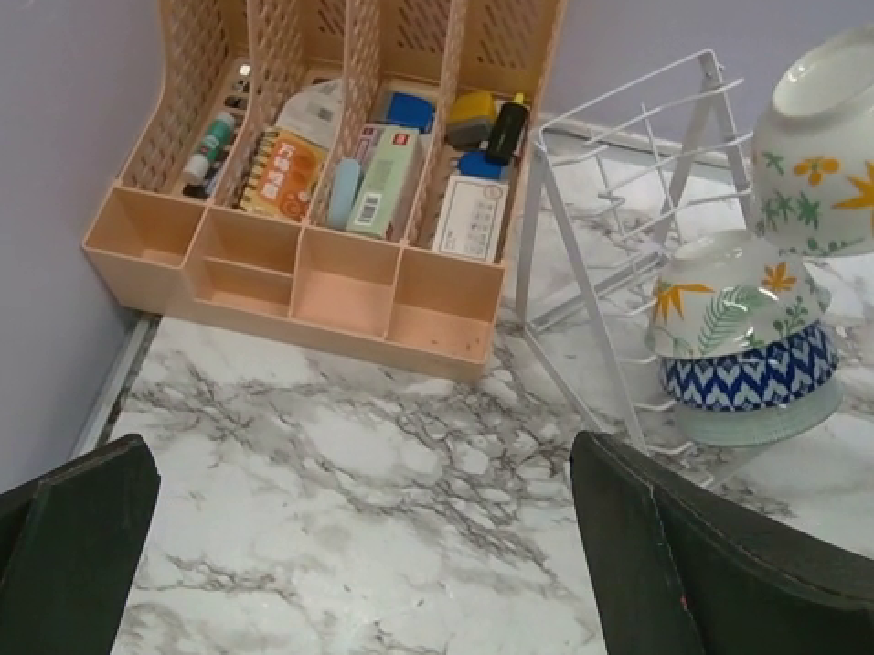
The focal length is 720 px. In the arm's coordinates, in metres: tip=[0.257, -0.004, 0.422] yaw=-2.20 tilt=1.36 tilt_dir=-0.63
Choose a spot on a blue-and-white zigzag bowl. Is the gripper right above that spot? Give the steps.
Blue-and-white zigzag bowl: at (783, 372)
Going straight down, the gripper lands at: (376, 650)
Gap right in the image ≈ 0.258 m
Gap up in the image ≈ 0.148 m
Image right, in the arm's axes = (cos(yaw), sin(yaw)) = (cos(-2.20), sin(-2.20)) = (-0.589, -0.808)
Image up, in the arm's axes = (-sin(yaw), cos(yaw)) = (0.808, -0.589)
Move = gap right × image right + gap up × image up = 0.258 × (-0.589, -0.808) + 0.148 × (0.808, -0.589) = (-0.032, -0.296) m
New position = tip + move = (0.257, -0.004) + (-0.032, -0.296) = (0.225, -0.300) m
Length of the move = √((-0.032)² + (-0.296)²) = 0.298 m
Lined up (within 0.02 m)? 0.298 ≥ 0.02, so no
